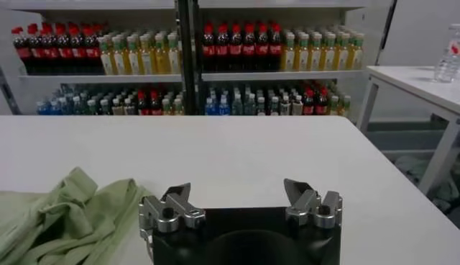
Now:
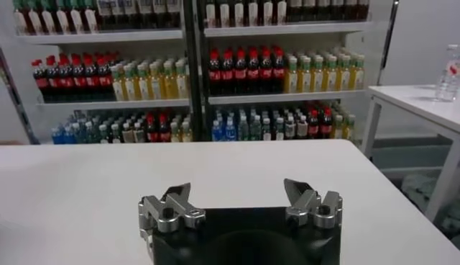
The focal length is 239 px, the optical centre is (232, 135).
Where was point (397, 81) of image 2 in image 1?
[394, 64]
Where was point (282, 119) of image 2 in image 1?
[277, 99]
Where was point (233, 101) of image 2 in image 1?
[227, 78]
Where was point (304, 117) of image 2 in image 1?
[299, 97]
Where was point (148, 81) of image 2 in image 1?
[138, 54]
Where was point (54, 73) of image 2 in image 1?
[36, 43]
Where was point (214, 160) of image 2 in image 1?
[205, 134]
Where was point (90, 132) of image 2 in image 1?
[78, 107]
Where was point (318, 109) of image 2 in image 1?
[314, 89]
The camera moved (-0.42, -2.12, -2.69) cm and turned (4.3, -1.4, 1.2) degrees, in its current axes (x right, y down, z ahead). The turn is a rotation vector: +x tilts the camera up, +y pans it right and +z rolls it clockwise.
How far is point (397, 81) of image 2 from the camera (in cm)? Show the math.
Match in image 1: (394, 64)
Lens distortion: small
With the camera's turn undone = (394, 64) rotated by (-4.3, 1.4, -1.2) degrees = (398, 79)
Disparity in y = 79 - 81 = -2 px, too small to triangulate
Depth by eye ≈ 191.7 cm
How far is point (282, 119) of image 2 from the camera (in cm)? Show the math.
Match in image 1: (277, 99)
Lens distortion: small
With the camera's turn undone = (277, 99) rotated by (-4.3, 1.4, -1.2) degrees = (282, 116)
Disparity in y = 116 - 119 = -3 px, too small to triangulate
Depth by eye ≈ 141.0 cm
